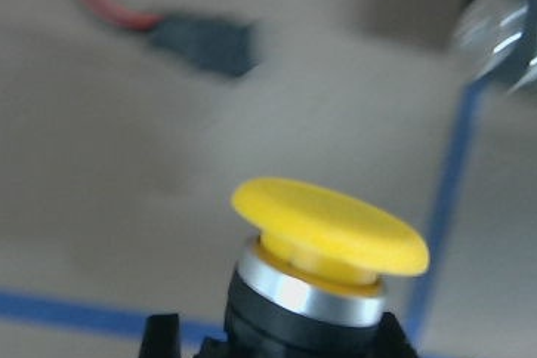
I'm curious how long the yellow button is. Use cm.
4.1

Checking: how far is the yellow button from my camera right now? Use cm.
13.1

